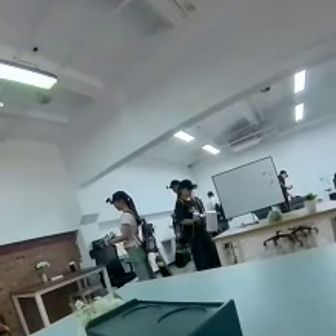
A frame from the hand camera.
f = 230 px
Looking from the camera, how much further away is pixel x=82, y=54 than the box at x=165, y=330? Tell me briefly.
With the box at x=165, y=330 set to zero depth, pixel x=82, y=54 sits at 266 cm.
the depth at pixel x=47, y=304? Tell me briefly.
The camera is separated from pixel x=47, y=304 by 256 cm.
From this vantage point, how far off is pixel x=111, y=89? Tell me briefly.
In camera coordinates, pixel x=111, y=89 has a depth of 355 cm.
